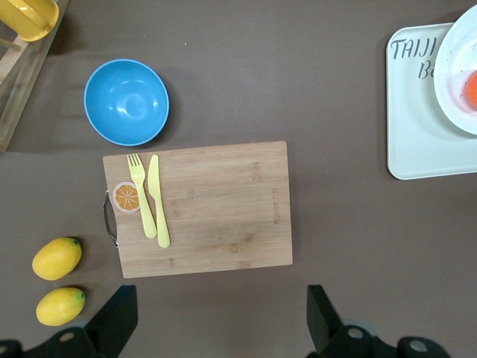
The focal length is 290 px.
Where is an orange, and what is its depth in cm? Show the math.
Pixel: (124, 193)
Endpoints: (125, 182), (125, 212)
Apparent span = 212 - 182 = 30 px
Physical span ≈ 5.5 cm
Depth = focal length × physical span / apparent span = 290 × 5.5 / 30 = 53.2 cm
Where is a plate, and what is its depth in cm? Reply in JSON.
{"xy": [456, 60], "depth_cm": 50.9}
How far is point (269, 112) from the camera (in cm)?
52.0
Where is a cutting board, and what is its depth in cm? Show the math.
Pixel: (226, 193)
Endpoints: (115, 216), (289, 202)
Apparent span = √((289 - 115)² + (216 - 202)²) = 175 px
Physical span ≈ 32.3 cm
Depth = focal length × physical span / apparent span = 290 × 32.3 / 175 = 53.5 cm
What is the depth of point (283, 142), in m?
0.516
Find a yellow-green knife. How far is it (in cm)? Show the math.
Pixel: (153, 173)
Endpoints: (151, 158), (163, 247)
Apparent span = √((163 - 151)² + (247 - 158)²) = 90 px
Physical span ≈ 16.7 cm
Depth = focal length × physical span / apparent span = 290 × 16.7 / 90 = 53.8 cm
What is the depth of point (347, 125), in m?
0.527
